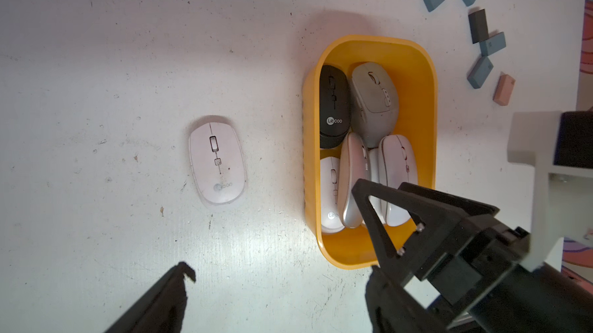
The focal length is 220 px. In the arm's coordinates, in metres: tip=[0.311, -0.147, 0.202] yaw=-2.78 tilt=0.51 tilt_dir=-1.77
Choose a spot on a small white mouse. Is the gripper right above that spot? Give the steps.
Small white mouse: pixel (213, 143)
Spot straight below the gripper: (234, 196)
Error right in the picture ≈ -0.022 m
Error up in the picture ≈ 0.055 m
Picture right, in the arm's axes = (cos(yaw), sin(yaw)) = (cos(-2.78), sin(-2.78)) = (-0.935, -0.354)
Picture up, in the arm's axes = (-sin(yaw), cos(yaw)) = (0.354, -0.935)
Move = error right × picture right + error up × picture up = -0.022 × (-0.935, -0.354) + 0.055 × (0.354, -0.935) = (0.040, -0.044) m
Target = tip + move = (0.311, -0.147) + (0.040, -0.044) = (0.351, -0.191) m
Length of the move = √(0.040² + (-0.044)²) = 0.059 m
Lined up (within 0.02 m)? 0.059 ≥ 0.02, so no
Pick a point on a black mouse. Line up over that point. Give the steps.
Black mouse: pixel (333, 80)
Spot straight below the gripper: (234, 196)
Error right in the picture ≈ 0.125 m
Error up in the picture ≈ 0.129 m
Picture right, in the arm's axes = (cos(yaw), sin(yaw)) = (cos(-2.78), sin(-2.78)) = (-0.935, -0.354)
Picture up, in the arm's axes = (-sin(yaw), cos(yaw)) = (0.354, -0.935)
Move = error right × picture right + error up × picture up = 0.125 × (-0.935, -0.354) + 0.129 × (0.354, -0.935) = (-0.071, -0.165) m
Target = tip + move = (0.311, -0.147) + (-0.071, -0.165) = (0.240, -0.312) m
Length of the move = √((-0.071)² + (-0.165)²) = 0.180 m
Lined up before the move (within 0.02 m)? 0.180 ≥ 0.02, so no
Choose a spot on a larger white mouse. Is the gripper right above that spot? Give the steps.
Larger white mouse: pixel (397, 161)
Spot straight below the gripper: (234, 196)
Error right in the picture ≈ 0.204 m
Error up in the picture ≈ 0.033 m
Picture right, in the arm's axes = (cos(yaw), sin(yaw)) = (cos(-2.78), sin(-2.78)) = (-0.935, -0.354)
Picture up, in the arm's axes = (-sin(yaw), cos(yaw)) = (0.354, -0.935)
Move = error right × picture right + error up × picture up = 0.204 × (-0.935, -0.354) + 0.033 × (0.354, -0.935) = (-0.179, -0.103) m
Target = tip + move = (0.311, -0.147) + (-0.179, -0.103) = (0.132, -0.250) m
Length of the move = √((-0.179)² + (-0.103)²) = 0.207 m
Lined up (within 0.02 m)? 0.207 ≥ 0.02, so no
